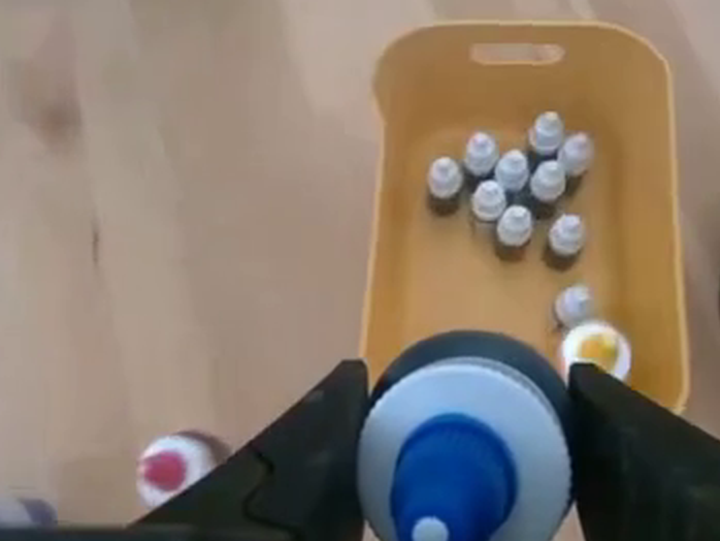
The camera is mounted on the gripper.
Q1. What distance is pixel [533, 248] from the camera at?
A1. 36.8 cm

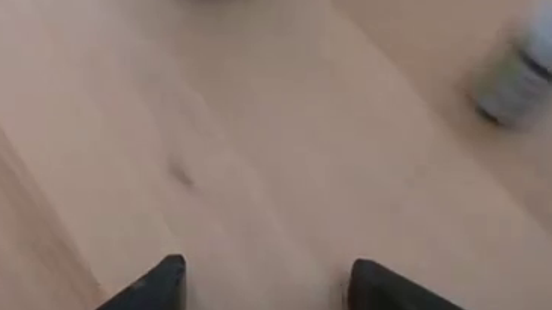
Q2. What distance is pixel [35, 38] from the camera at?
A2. 11.4 cm

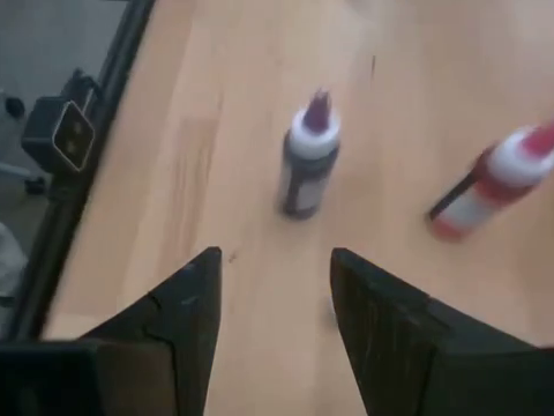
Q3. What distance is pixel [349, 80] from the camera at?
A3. 35.4 cm

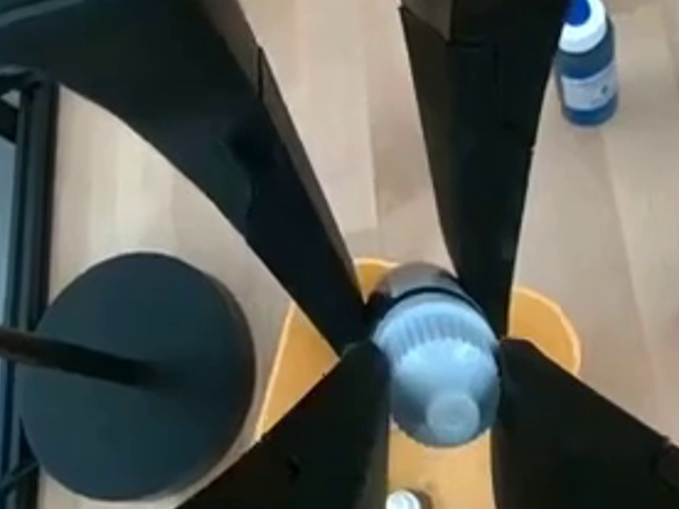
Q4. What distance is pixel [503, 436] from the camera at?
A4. 9.3 cm

